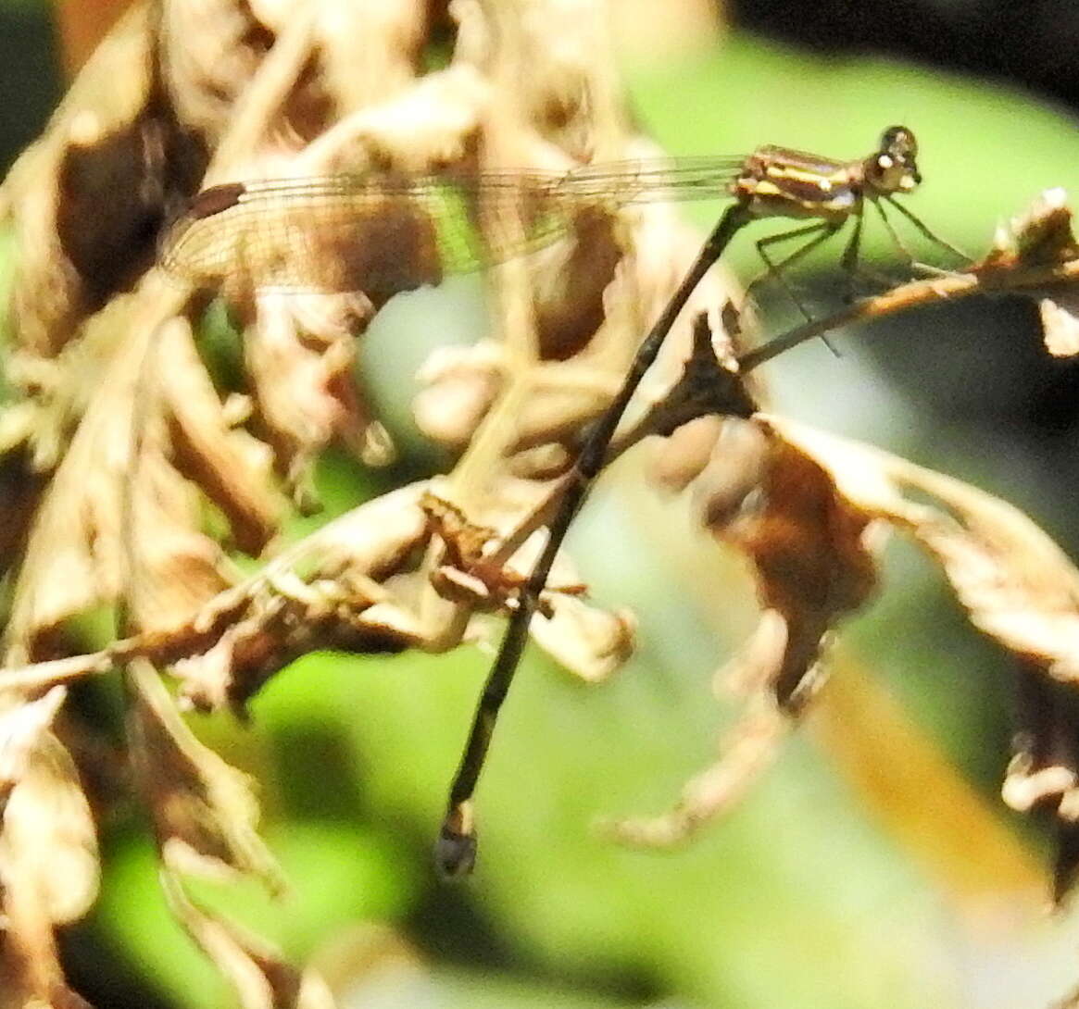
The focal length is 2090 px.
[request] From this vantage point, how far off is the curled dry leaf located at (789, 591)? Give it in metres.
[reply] 0.107
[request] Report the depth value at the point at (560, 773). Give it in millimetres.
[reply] 118
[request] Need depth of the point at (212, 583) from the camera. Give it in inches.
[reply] 4.5
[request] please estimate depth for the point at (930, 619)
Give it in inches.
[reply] 4.5
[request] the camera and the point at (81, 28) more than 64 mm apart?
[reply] Yes.
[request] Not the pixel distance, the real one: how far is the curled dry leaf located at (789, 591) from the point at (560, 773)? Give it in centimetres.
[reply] 1.9
